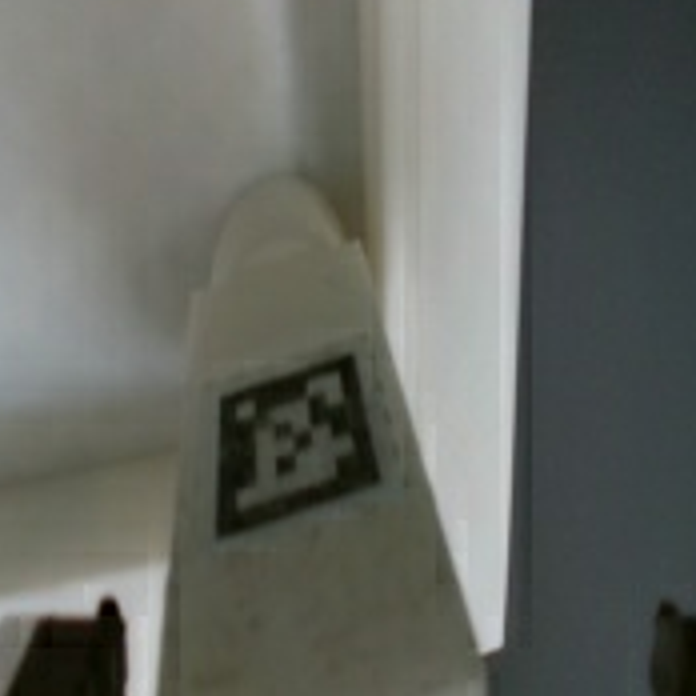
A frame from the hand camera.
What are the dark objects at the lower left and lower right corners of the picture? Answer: They appear to be the tips of the gripper's fingers.
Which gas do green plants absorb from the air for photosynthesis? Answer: Green plants absorb carbon dioxide.
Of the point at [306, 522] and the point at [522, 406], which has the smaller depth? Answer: the point at [306, 522]
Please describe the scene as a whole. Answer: A pale, elongated object with a rounded far end extends up from the bottom of the view, bearing a square black-and-white fiducial marker. Whitish surfaces lie behind and beside it, and a plain dark grey area fills the right side. Dark gripper tips are visible at the two lower corners.
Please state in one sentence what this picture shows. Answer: The picture is a blurry close-up of a pale, tapering object with a rounded end and a black-and-white square marker on it, set among whitish surfaces beside a dark grey area.
